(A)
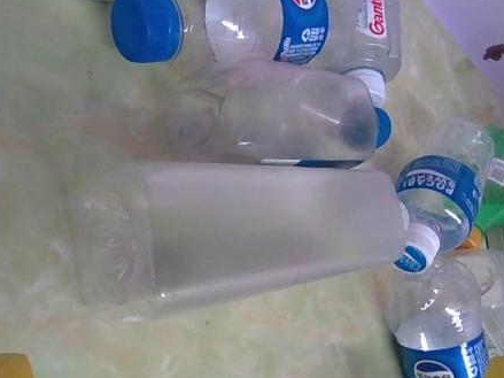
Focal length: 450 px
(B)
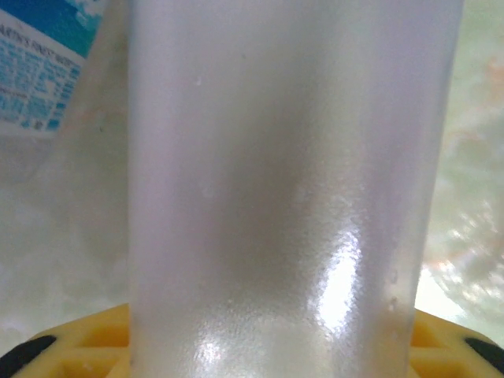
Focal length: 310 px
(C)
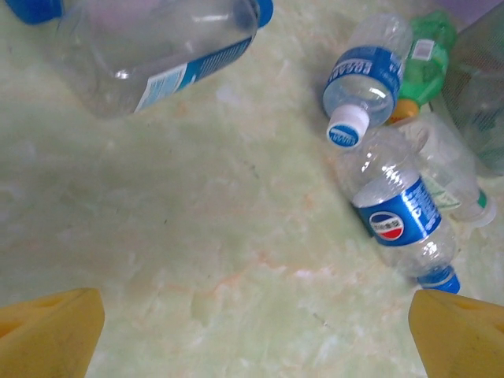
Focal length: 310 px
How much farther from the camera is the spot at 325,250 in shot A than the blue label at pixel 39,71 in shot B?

126mm

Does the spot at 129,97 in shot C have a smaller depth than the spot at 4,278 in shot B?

no

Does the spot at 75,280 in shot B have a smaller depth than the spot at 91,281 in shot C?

yes

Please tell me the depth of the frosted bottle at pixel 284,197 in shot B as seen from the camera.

about 52mm

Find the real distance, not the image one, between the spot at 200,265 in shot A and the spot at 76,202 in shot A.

about 68mm

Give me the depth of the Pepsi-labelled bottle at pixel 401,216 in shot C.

about 237mm

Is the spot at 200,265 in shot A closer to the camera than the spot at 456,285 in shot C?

yes

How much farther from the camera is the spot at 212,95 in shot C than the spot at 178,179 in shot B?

183mm

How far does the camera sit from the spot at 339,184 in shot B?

about 52mm

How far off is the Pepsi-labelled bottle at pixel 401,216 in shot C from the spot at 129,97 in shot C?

about 208mm

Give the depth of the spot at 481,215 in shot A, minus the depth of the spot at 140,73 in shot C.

247mm

